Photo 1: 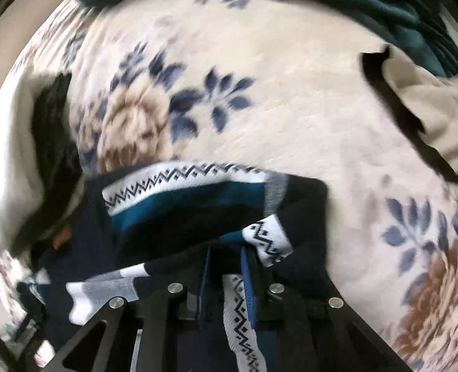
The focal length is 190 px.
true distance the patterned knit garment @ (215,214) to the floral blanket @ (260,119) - 7.7 cm.
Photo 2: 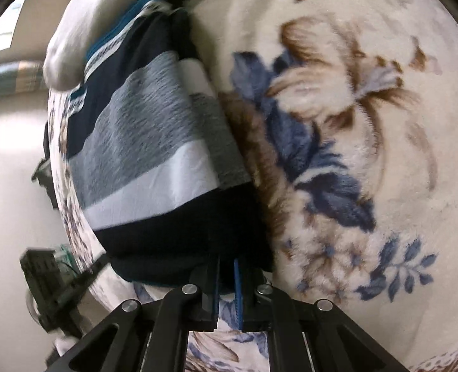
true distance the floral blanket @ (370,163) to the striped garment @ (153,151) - 14.3 cm.
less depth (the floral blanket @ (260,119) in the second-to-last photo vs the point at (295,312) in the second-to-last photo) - The point at (295,312) in the second-to-last photo.
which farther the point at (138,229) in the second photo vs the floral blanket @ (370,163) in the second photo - The point at (138,229) in the second photo.
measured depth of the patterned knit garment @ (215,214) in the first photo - 12.1 cm.
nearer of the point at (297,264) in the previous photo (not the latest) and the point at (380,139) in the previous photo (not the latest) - The point at (297,264) in the previous photo (not the latest).
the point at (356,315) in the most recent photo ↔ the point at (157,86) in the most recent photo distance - 23.3 cm.
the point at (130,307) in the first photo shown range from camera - 6.0 cm.
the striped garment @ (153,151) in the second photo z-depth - 12.1 cm.
